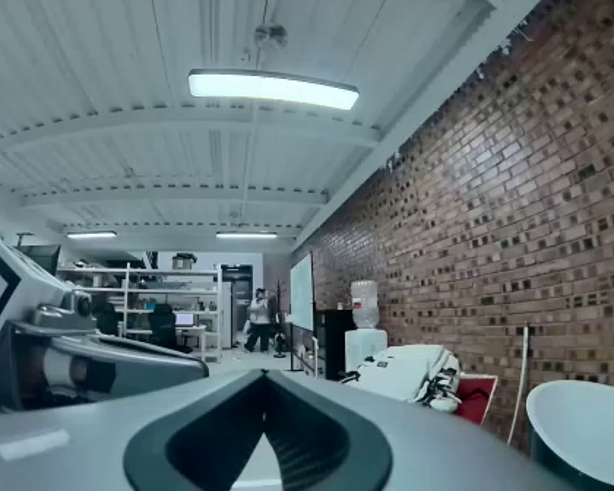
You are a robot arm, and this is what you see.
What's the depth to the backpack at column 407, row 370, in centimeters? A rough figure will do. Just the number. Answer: 68
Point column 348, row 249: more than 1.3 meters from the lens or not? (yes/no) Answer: yes
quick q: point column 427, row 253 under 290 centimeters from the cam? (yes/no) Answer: yes
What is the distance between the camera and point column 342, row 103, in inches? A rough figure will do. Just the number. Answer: 59
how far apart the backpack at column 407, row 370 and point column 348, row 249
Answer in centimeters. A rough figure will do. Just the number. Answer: 223
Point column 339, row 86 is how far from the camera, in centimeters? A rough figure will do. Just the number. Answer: 138
